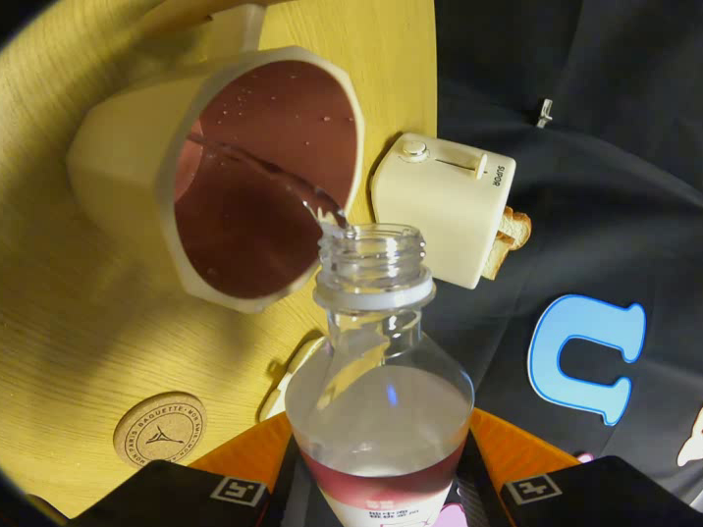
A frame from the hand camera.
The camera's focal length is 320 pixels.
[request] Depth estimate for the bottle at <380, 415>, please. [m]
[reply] ~0.083 meters
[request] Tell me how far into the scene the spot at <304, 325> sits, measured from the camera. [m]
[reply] ~0.360 meters
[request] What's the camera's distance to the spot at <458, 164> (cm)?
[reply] ~34.2 centimeters
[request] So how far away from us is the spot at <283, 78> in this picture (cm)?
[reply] ~8.0 centimeters
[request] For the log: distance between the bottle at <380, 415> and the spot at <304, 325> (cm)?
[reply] ~28.6 centimeters
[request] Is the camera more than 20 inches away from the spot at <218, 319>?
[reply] no
